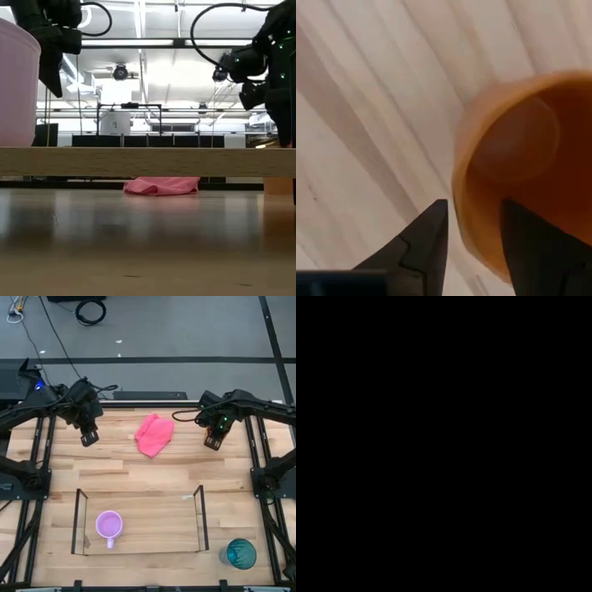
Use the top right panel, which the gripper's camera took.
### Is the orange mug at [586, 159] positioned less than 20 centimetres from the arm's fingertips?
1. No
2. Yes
2.

